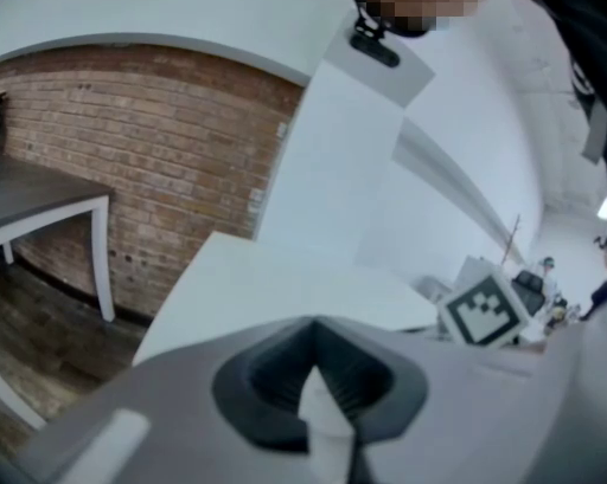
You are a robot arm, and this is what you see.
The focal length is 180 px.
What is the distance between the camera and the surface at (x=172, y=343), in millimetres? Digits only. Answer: 180
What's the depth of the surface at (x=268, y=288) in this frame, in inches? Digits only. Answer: 15
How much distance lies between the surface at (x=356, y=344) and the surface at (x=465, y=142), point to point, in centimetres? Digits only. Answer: 134
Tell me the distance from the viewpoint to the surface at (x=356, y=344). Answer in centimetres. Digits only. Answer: 7
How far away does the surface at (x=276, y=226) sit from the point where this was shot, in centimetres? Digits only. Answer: 62
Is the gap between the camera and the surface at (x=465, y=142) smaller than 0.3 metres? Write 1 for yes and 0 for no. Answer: 0
